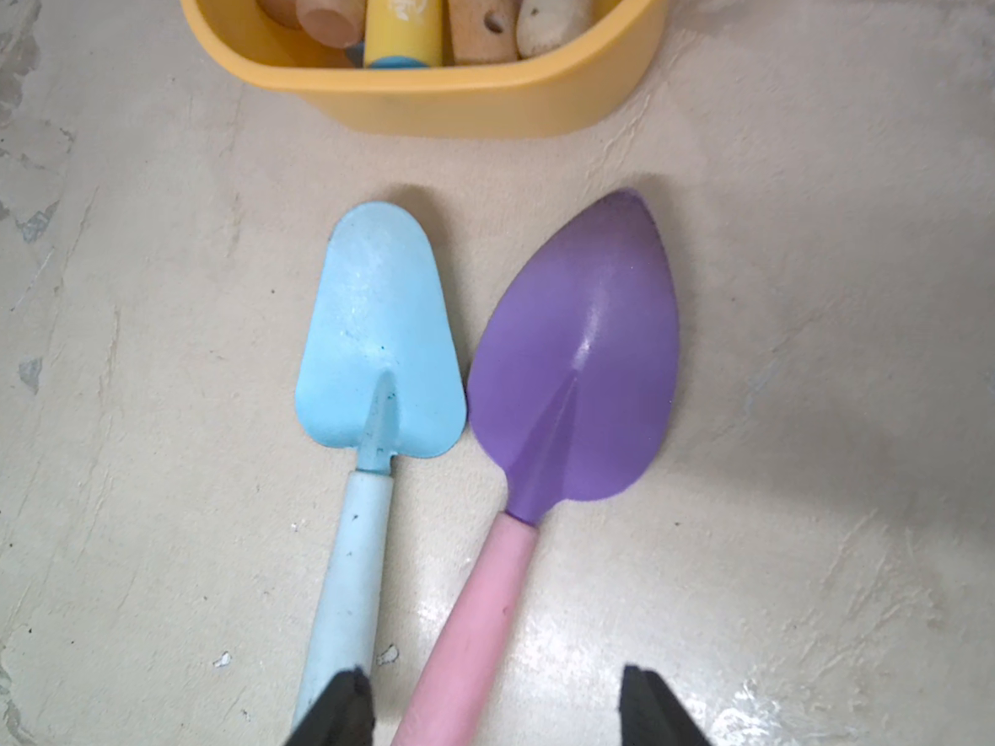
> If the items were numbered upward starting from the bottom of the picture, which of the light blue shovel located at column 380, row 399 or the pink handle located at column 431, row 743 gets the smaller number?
the pink handle
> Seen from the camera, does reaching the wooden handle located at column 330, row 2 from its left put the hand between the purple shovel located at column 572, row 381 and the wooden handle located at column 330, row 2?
no
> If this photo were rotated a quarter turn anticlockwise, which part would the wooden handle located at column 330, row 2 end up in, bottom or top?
bottom
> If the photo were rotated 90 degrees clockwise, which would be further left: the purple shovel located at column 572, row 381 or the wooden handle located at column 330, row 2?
the purple shovel
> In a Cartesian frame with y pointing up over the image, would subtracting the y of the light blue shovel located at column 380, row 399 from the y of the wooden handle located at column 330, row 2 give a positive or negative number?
positive
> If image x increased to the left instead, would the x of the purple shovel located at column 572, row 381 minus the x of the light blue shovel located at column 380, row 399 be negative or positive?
negative
